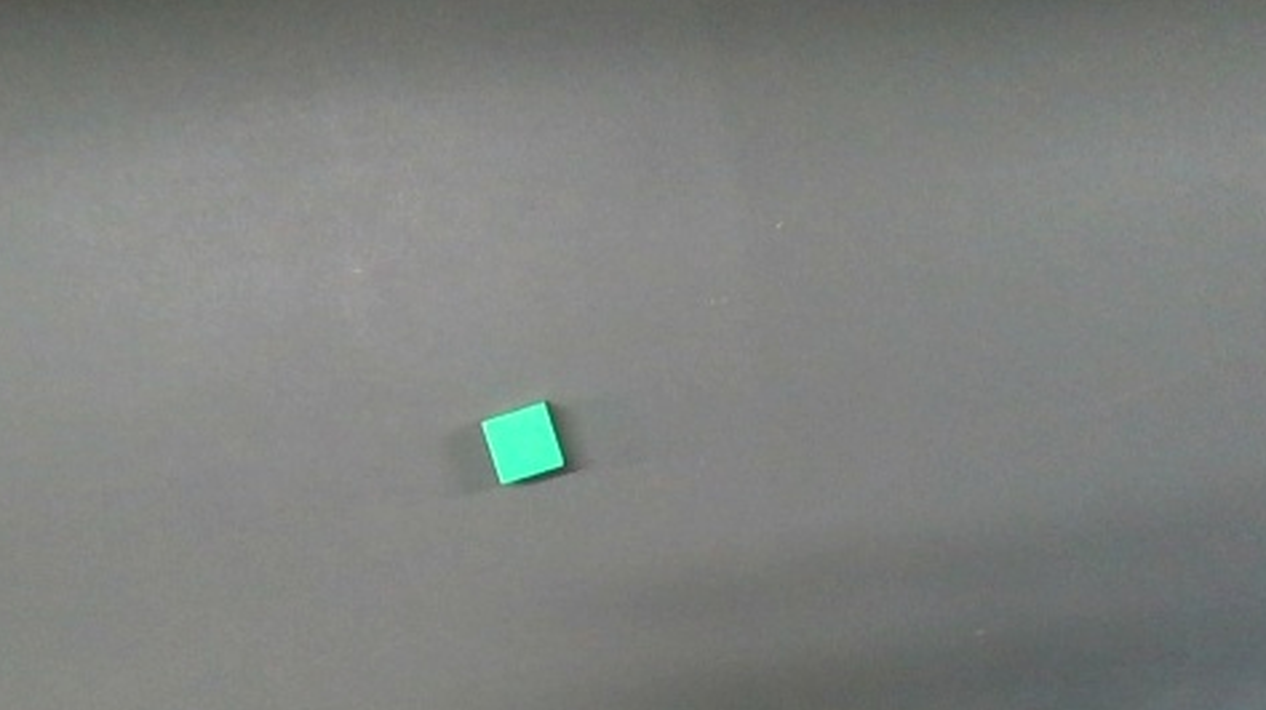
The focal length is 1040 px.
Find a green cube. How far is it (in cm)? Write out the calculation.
Location: (519, 439)
Edge pixels: (489, 456), (560, 432)
Size in pixels = sqrt((560 - 489)^2 + (456 - 432)^2) = 75 px
Real size ≈ 4.0 cm
Depth = focal length * real size / size in pixels = 1040 * 4.0 / 75 = 55.5 cm
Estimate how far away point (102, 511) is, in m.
0.588
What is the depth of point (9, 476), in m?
0.587
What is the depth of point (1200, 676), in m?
0.578
